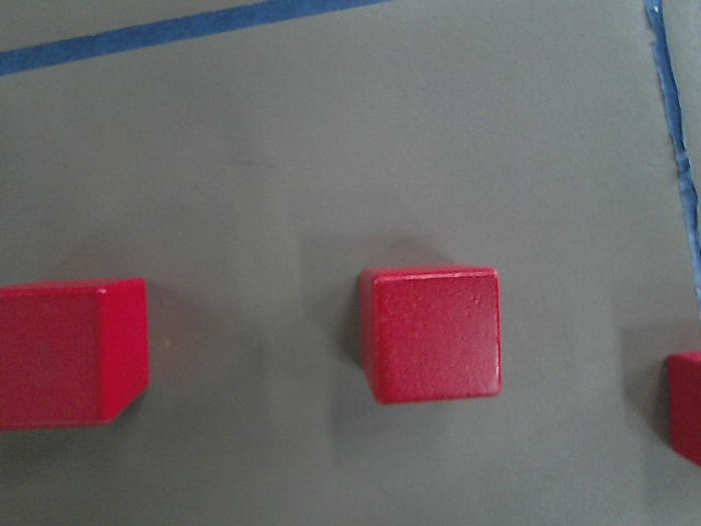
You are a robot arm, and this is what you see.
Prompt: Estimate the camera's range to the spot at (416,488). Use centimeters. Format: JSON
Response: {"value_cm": 24.7}

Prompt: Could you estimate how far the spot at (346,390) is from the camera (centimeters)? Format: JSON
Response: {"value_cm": 24.2}

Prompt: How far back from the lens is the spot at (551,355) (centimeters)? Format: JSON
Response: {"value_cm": 25.1}

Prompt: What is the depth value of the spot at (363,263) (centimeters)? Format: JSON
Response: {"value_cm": 24.1}

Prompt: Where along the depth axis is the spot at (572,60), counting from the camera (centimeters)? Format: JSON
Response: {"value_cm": 24.6}

